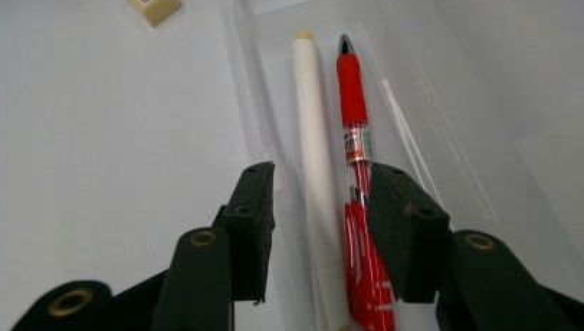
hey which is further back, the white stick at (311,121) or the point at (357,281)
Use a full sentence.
Out of the white stick at (311,121) and the point at (357,281), the one further from the camera is the white stick at (311,121).
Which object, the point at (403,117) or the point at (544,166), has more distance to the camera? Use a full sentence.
When the point at (403,117) and the point at (544,166) are compared by camera distance, the farther is the point at (403,117).
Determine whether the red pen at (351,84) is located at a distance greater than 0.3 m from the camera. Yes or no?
No
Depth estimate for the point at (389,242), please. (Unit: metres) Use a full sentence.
The distance between the lens and the point at (389,242) is 0.080 m.
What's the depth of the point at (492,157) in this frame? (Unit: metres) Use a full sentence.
Judging by eye, the point at (492,157) is 0.138 m from the camera.
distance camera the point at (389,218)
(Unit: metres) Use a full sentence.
From where the picture was taken, the point at (389,218) is about 0.080 m away.
